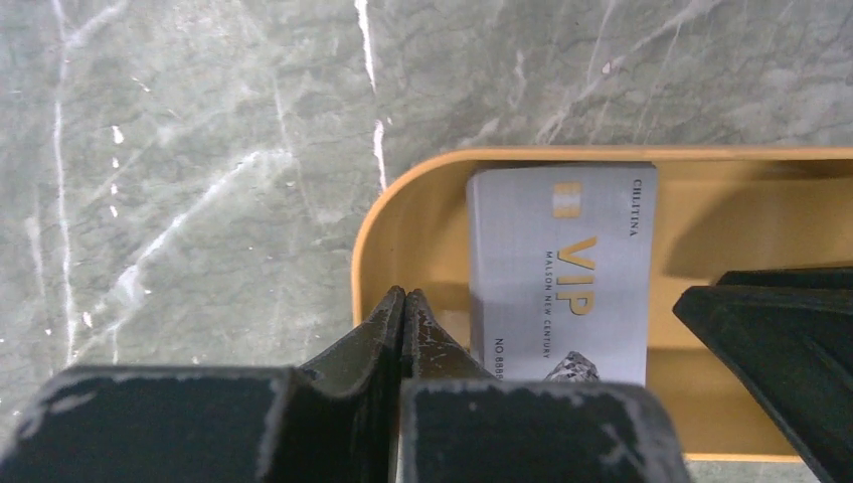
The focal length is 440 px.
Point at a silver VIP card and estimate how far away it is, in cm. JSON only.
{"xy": [560, 216], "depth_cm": 13.5}
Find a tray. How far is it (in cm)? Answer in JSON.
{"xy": [753, 211], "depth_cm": 16.0}
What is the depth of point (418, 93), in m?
0.158
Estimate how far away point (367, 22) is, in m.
0.152
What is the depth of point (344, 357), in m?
0.085
